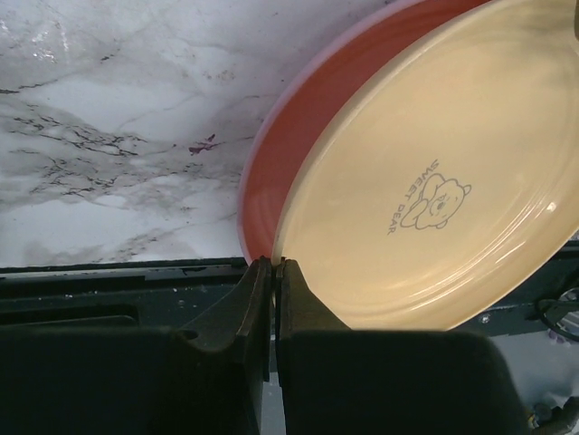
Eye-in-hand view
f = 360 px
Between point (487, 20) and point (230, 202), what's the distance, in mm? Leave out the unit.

140

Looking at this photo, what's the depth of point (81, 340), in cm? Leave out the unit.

3.3

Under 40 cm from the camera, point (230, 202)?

Yes.

